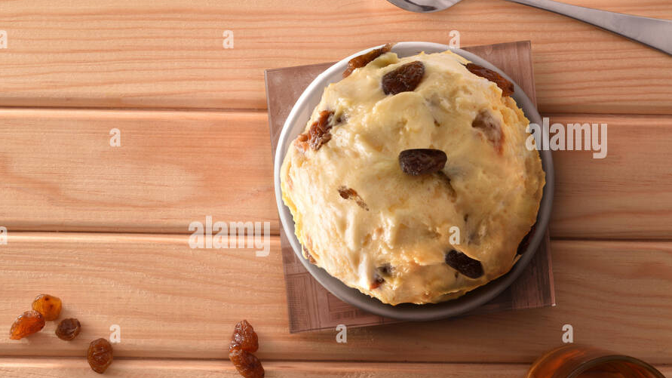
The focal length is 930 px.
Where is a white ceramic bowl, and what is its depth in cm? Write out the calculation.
Location: (357, 296)
Edge pixels: (305, 90), (495, 296)
Size in pixels = sqrt((495 - 305)^2 + (296 - 90)^2) = 280 px
Real size ≈ 10.6 cm
Distance from the camera = focal length * real size / size in pixels = 930 * 10.6 / 280 = 35.2 cm
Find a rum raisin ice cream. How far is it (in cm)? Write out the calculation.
Location: (414, 178)
Edge pixels: (300, 241), (526, 118)
Size in pixels = sqrt((526 - 300)^2 + (241 - 118)^2) = 257 px
Real size ≈ 8.9 cm
Distance from the camera = focal length * real size / size in pixels = 930 * 8.9 / 257 = 32.2 cm
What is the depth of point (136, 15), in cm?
38.2
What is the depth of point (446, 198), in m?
0.317
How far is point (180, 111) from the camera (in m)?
0.380
